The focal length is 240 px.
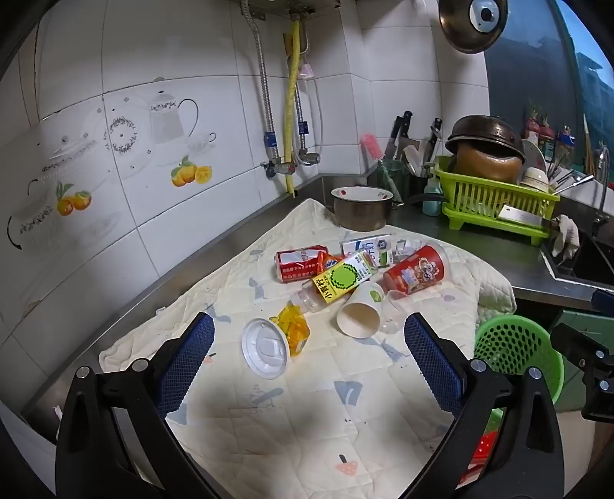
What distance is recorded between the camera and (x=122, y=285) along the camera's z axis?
31.4 centimetres

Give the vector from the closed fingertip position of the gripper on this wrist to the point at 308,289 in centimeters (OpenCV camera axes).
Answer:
(-0.1, 3.8, 28.5)

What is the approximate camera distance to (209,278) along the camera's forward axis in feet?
1.489

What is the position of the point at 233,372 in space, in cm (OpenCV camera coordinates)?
(-12.0, 19.7, 32.4)

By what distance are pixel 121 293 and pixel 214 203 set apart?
27.2cm

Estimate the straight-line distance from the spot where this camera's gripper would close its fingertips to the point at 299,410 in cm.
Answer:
22.9

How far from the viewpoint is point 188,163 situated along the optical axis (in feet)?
1.303

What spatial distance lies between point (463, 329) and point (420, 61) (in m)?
0.898

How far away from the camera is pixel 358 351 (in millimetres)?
340

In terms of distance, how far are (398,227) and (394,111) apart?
48.9 cm

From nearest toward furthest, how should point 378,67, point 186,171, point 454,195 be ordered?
point 186,171
point 454,195
point 378,67

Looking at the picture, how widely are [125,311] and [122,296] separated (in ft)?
0.097

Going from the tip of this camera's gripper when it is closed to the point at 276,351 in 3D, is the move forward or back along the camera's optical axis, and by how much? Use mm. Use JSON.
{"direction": "forward", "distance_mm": 196}

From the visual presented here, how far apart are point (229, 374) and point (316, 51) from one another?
88.9cm

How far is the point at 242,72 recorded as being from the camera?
441 millimetres

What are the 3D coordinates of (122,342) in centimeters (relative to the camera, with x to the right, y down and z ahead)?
(-31.2, 15.8, 27.8)

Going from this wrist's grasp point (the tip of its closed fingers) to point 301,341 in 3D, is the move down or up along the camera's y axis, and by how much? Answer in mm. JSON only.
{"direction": "down", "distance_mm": 104}

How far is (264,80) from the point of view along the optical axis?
1.482 feet

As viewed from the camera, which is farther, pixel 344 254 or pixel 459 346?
pixel 344 254

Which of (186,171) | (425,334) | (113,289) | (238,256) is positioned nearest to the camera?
(425,334)

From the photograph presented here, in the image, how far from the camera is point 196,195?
433 millimetres

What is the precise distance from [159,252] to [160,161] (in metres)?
0.168

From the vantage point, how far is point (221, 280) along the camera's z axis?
1.590 ft

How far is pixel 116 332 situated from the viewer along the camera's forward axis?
0.918 feet

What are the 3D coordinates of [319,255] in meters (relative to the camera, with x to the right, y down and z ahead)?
(0.021, 0.015, 0.476)

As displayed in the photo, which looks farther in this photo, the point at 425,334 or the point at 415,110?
the point at 415,110

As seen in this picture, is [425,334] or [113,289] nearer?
[425,334]
